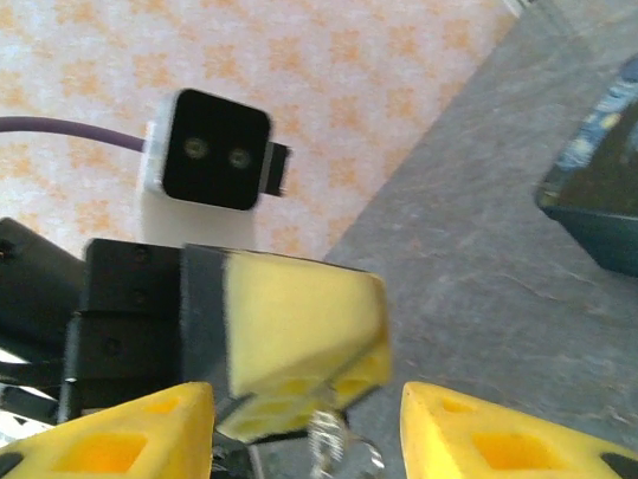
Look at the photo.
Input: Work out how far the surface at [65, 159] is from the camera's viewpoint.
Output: 62 cm
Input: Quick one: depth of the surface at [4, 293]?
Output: 19 cm
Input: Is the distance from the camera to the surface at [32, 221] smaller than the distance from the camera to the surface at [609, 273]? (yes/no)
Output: no
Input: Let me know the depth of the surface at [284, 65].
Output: 67 cm
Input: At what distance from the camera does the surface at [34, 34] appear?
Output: 57 cm
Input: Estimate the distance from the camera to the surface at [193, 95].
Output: 17 cm
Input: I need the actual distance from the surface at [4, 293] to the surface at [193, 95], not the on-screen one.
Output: 11 cm
